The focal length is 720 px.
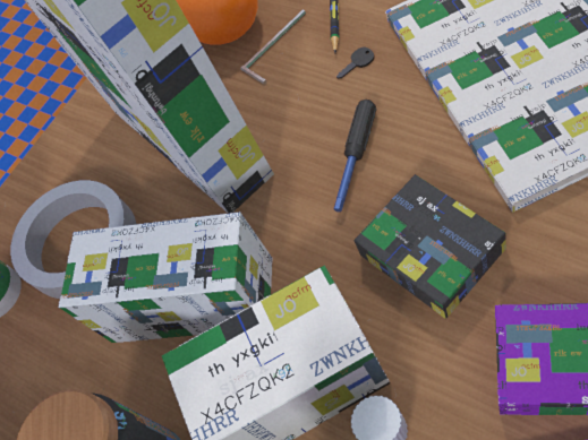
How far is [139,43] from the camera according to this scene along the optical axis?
1.484ft

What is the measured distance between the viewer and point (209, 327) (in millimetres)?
550

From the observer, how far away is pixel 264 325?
47.7 centimetres

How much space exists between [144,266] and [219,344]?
0.083 m

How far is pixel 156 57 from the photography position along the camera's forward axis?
1.531 ft

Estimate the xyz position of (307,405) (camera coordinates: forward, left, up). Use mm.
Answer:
(467, -9, -121)

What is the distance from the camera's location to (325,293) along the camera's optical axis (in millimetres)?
475

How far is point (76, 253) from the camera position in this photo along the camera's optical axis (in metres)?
0.538

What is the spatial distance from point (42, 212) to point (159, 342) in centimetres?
16.6

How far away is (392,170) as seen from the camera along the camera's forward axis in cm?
59.0

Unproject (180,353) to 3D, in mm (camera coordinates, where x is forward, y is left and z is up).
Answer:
(484, 75, -89)

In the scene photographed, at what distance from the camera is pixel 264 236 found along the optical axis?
59.3cm

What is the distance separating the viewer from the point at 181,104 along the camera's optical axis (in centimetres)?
50.4

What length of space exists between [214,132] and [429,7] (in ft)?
0.811

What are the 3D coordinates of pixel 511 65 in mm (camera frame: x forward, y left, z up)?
(591, -183, 131)
